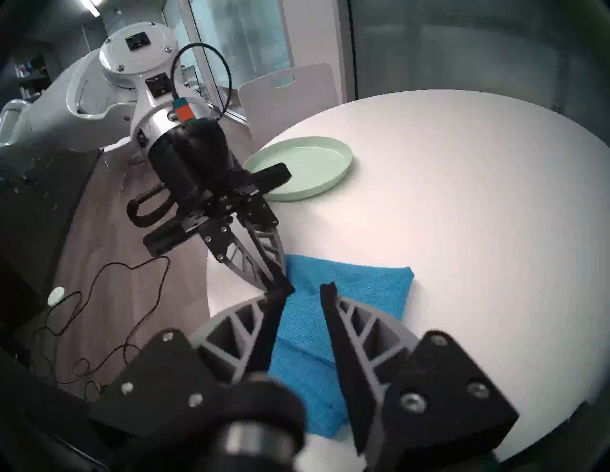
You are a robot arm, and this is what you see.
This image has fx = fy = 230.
The estimated depth of the plate at pixel (307, 168) from the camera is 38.8 cm.
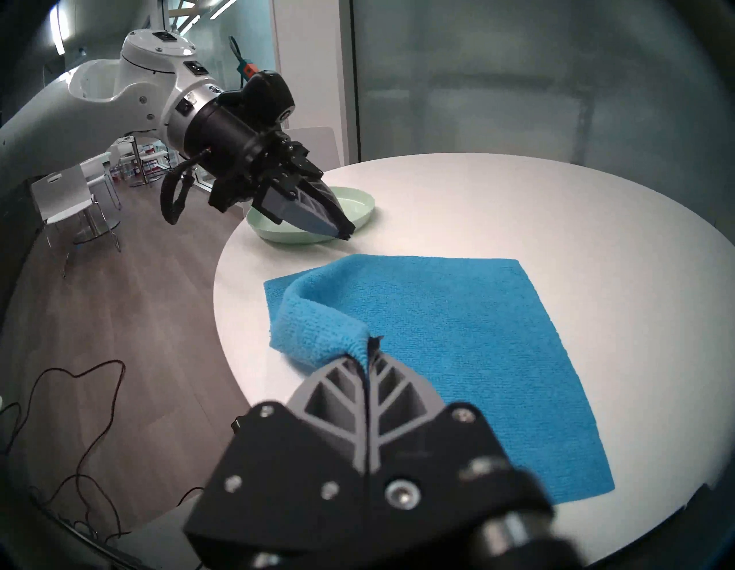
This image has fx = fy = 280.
The estimated depth of the surface at (581, 57) from the camera is 58.2 cm.
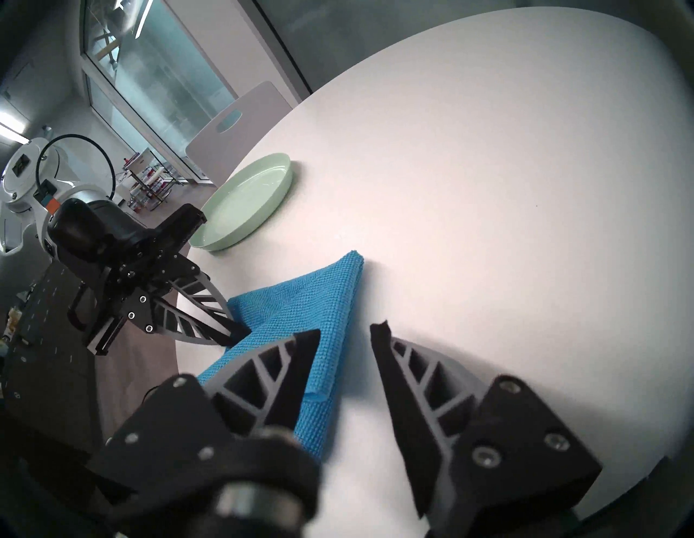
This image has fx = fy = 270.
The estimated depth of the plate at pixel (247, 204) from the camera is 37.6 cm.
